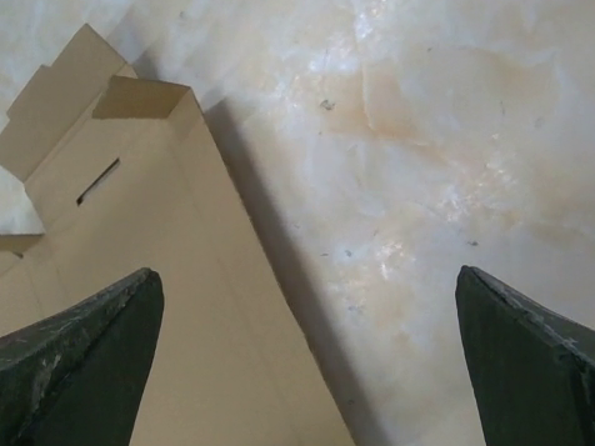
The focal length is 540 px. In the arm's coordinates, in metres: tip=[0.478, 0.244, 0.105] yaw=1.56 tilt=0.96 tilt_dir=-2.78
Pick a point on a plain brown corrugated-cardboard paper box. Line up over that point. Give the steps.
Plain brown corrugated-cardboard paper box: at (106, 146)
Going straight down, the gripper lands at: (406, 257)
Offset right in the picture ≈ -0.178 m
Offset up in the picture ≈ 0.055 m
Picture right, in the arm's axes = (cos(yaw), sin(yaw)) = (cos(1.56), sin(1.56)) = (0.011, 1.000)
Picture up, in the arm's axes = (-sin(yaw), cos(yaw)) = (-1.000, 0.011)
Move = offset right × picture right + offset up × picture up = -0.178 × (0.011, 1.000) + 0.055 × (-1.000, 0.011) = (-0.057, -0.177) m
Target = tip + move = (0.478, 0.244) + (-0.057, -0.177) = (0.421, 0.067) m
Distance to move = √((-0.057)² + (-0.177)²) = 0.186 m
Lined up to begin with (within 0.02 m)? 0.186 ≥ 0.02, so no
